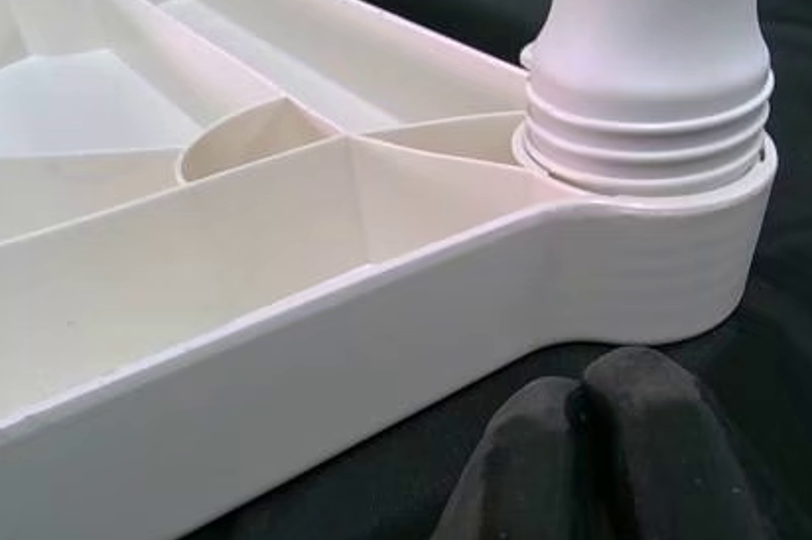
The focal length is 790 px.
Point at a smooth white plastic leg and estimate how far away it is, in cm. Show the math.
Location: (649, 60)
Opposite edges: (544, 29), (757, 29)
Size in the image = 757 - 544 = 213 px
Real size ~ 3.9 cm
Distance from the camera = focal length * real size / size in the image = 790 * 3.9 / 213 = 14.5 cm
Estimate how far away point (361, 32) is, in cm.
24.9
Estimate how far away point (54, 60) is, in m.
0.321
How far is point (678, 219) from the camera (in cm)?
14.9
